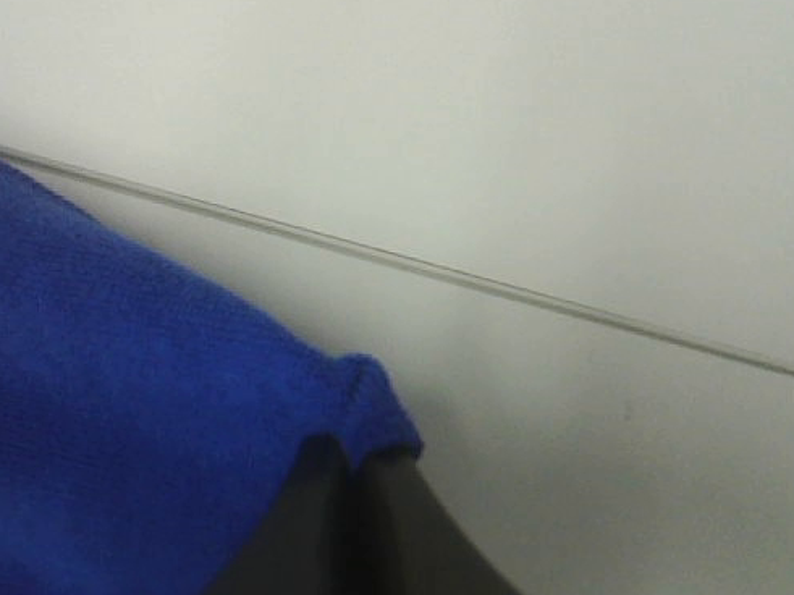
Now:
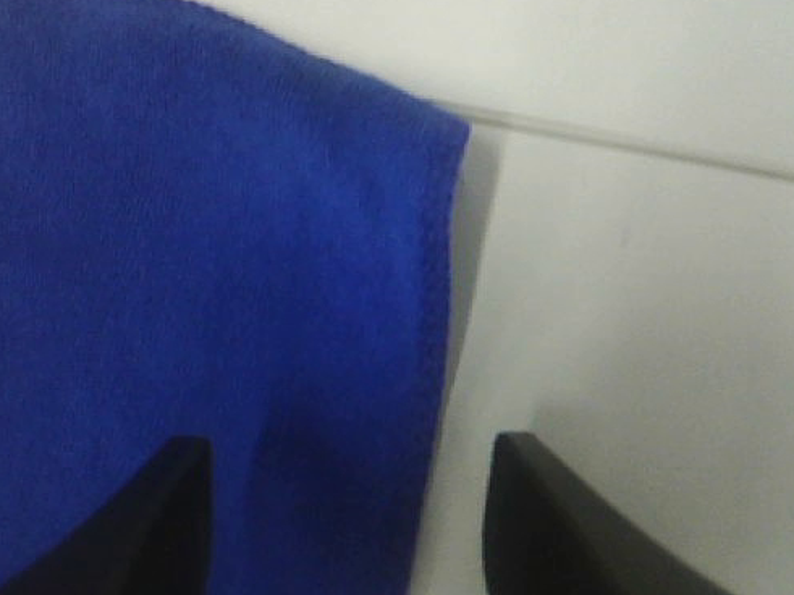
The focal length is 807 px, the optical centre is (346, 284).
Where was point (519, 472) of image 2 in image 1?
on the gripper
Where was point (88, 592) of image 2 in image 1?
on the gripper
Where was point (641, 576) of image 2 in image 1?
on the gripper
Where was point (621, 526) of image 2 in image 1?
on the gripper
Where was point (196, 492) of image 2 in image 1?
on the gripper
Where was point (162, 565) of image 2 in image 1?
on the gripper
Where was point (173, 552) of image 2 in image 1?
on the gripper
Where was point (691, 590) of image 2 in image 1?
on the gripper
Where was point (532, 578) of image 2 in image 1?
on the gripper
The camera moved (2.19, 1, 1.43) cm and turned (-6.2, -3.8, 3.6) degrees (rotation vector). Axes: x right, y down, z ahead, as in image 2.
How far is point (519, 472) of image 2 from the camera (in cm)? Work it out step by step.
Same point in image 1: it moves with the camera, so can't triangulate
Depth by eye ≈ 10.3 cm
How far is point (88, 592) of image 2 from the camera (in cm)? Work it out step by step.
Same point in image 1: it moves with the camera, so can't triangulate
Depth by eye ≈ 7.6 cm
